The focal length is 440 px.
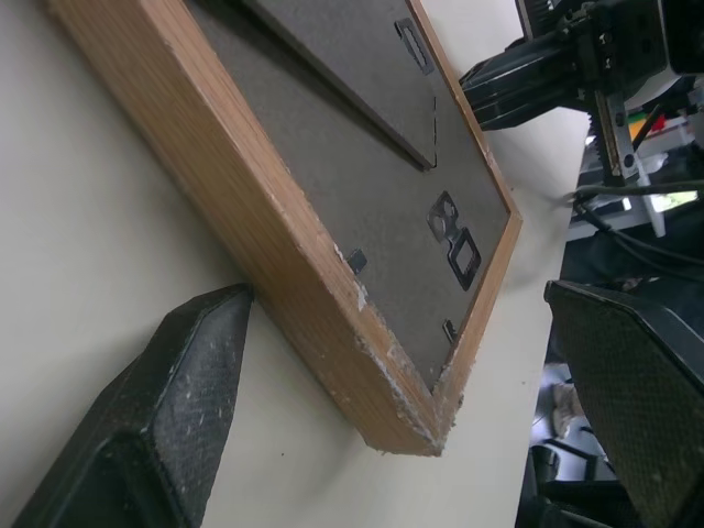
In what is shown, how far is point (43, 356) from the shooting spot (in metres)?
0.07

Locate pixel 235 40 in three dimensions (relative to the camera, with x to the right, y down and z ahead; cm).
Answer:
(-2.5, -4.9, 9.3)

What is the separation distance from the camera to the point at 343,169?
11.2 centimetres

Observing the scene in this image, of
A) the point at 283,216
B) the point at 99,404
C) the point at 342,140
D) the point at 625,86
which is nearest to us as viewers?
the point at 99,404

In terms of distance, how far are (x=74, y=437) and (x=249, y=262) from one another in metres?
0.05

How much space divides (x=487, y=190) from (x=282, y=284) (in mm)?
136

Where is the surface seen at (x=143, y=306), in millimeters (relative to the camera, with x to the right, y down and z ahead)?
(-42, 8, 87)

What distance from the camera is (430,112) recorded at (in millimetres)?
167

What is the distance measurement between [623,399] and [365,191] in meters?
0.07

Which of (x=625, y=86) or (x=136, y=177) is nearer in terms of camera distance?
(x=136, y=177)

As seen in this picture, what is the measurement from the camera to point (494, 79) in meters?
0.21

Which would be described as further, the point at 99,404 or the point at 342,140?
the point at 342,140

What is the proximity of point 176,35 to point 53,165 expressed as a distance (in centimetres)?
3.3

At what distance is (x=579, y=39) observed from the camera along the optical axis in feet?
0.64

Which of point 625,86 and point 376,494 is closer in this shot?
point 376,494

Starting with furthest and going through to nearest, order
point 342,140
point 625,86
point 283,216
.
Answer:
point 625,86 > point 342,140 > point 283,216

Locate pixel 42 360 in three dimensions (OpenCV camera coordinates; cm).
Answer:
(-5.4, 1.6, 7.4)

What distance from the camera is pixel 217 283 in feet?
0.32

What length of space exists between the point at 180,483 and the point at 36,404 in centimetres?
3.2

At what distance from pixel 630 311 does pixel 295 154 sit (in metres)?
0.07

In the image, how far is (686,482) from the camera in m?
0.06

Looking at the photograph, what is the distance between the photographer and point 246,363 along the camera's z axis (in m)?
0.10

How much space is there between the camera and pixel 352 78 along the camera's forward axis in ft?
0.40
